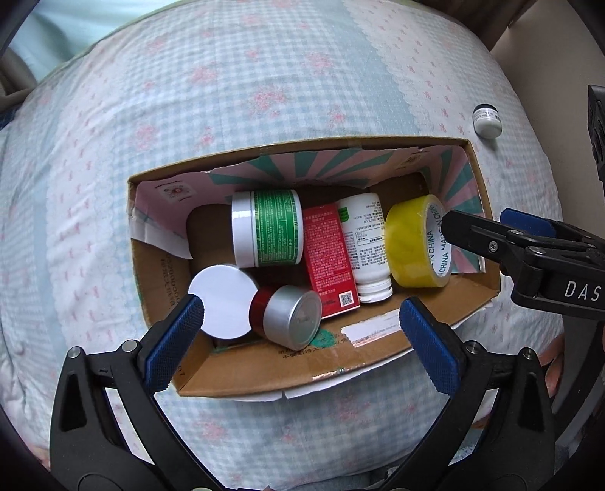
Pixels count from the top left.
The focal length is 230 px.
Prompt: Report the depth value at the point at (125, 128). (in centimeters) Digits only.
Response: 23.4

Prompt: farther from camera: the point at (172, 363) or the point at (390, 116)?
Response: point at (390, 116)

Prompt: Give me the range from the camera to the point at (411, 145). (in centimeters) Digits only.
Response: 18.0

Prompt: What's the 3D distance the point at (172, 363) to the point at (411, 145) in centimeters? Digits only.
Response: 22.5

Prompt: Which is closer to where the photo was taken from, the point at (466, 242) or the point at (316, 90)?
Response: point at (466, 242)

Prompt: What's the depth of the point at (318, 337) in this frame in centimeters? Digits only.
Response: 19.6

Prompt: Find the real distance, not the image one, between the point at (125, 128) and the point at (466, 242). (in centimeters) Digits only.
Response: 39.3

